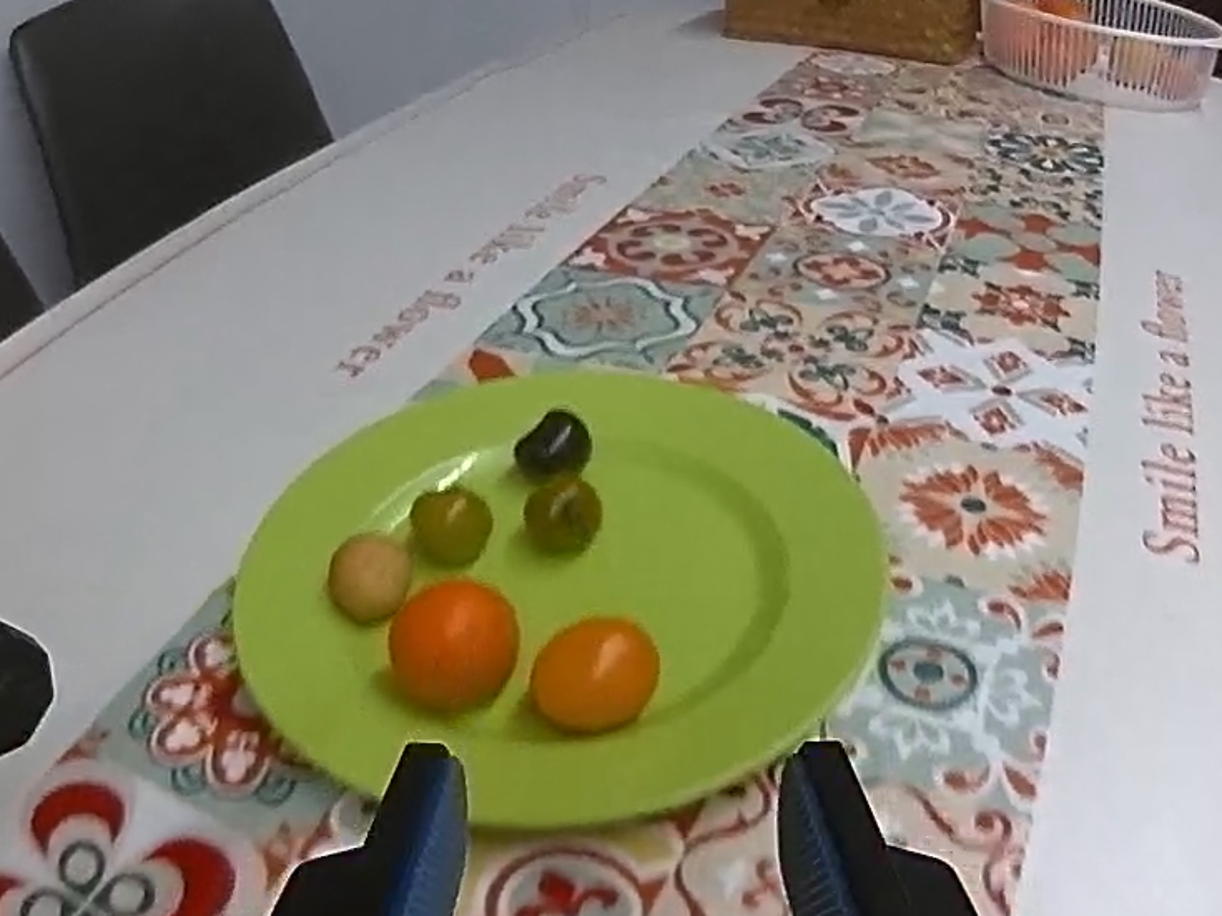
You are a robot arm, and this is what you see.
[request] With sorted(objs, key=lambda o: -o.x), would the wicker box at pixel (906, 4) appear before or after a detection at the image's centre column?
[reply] before
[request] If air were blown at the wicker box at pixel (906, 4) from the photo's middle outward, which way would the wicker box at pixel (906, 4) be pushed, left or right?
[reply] right
